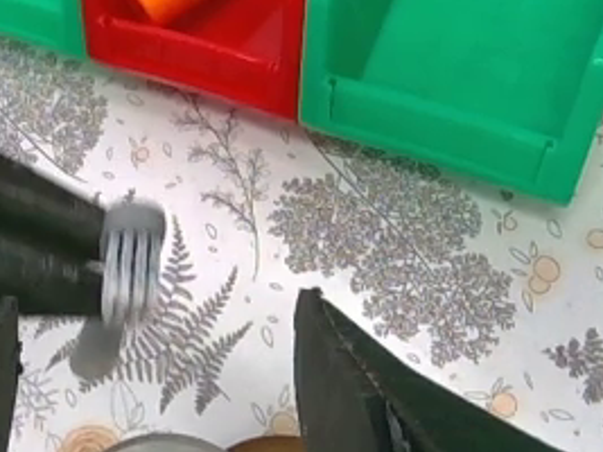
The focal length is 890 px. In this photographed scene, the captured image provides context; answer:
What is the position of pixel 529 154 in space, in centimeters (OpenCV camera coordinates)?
(8.8, -2.8, 36.7)

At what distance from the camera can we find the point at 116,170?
18.07 inches

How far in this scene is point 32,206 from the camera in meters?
0.16

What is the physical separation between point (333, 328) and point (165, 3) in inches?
13.01

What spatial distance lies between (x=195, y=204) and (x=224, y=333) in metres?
0.07

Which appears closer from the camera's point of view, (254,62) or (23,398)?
(254,62)

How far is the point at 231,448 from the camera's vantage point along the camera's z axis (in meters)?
0.39

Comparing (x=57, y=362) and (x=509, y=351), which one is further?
(x=57, y=362)

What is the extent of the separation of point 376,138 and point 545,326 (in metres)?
0.10

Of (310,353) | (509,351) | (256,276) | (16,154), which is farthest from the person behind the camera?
(16,154)

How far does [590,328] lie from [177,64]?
21.6cm

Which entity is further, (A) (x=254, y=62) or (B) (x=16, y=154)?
(B) (x=16, y=154)

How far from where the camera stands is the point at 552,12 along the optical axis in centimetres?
41.9

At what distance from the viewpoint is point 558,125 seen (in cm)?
40.4

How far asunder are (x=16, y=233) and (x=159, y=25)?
286 mm

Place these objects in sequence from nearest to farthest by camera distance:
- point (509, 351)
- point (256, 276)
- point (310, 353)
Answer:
point (310, 353)
point (509, 351)
point (256, 276)

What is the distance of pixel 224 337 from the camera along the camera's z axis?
42.2 centimetres

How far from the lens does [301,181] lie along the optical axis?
17.01 inches

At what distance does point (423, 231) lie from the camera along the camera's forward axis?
412 millimetres

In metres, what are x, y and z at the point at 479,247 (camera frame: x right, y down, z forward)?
(0.076, 0.009, 0.404)

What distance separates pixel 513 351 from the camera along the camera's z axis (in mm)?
390

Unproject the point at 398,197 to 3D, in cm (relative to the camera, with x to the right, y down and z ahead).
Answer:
(4.3, -1.3, 41.8)

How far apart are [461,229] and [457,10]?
10.5cm
